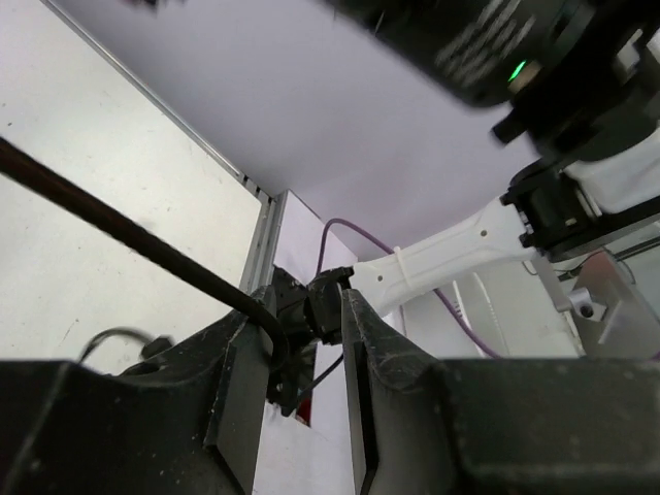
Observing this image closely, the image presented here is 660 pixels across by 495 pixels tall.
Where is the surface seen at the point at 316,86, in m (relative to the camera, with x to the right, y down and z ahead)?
(-0.009, -0.250, 0.610)

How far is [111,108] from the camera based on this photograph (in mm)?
495

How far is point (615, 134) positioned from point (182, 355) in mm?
183

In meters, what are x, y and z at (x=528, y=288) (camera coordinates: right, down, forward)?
(1.275, 0.227, 2.488)

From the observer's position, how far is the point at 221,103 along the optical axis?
62.9 cm

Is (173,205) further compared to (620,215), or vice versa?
(173,205)

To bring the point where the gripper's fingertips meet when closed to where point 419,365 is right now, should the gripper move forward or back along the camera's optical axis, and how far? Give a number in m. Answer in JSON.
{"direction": "back", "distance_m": 0.075}

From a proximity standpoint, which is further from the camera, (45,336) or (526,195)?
(526,195)

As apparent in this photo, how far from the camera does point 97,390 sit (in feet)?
0.135

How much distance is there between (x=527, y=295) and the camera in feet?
8.128

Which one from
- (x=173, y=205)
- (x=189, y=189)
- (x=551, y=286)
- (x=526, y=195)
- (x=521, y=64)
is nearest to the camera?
(x=521, y=64)

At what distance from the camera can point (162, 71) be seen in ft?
1.953

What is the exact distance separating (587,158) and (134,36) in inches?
23.69

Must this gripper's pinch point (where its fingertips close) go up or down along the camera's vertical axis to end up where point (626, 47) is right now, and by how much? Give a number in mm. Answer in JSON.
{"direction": "up", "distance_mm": 87}

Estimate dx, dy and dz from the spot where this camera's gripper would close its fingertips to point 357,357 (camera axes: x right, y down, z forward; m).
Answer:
(0.013, 0.006, -0.064)

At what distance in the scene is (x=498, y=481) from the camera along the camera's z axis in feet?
0.095

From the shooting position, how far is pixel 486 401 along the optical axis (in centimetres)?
3.3

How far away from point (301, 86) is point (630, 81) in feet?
1.715

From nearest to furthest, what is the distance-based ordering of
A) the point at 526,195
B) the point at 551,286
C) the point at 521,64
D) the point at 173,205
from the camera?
the point at 521,64
the point at 526,195
the point at 173,205
the point at 551,286

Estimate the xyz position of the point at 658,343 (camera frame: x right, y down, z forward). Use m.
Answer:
(0.509, 0.140, 0.607)

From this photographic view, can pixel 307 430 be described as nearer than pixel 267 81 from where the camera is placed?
Yes

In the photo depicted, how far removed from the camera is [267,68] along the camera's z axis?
1.947ft

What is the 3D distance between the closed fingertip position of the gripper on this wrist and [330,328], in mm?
349

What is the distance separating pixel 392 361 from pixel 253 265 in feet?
1.753

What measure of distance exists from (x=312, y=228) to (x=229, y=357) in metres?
0.689

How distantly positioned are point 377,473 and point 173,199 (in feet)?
1.633

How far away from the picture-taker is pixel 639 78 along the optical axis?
0.478 ft
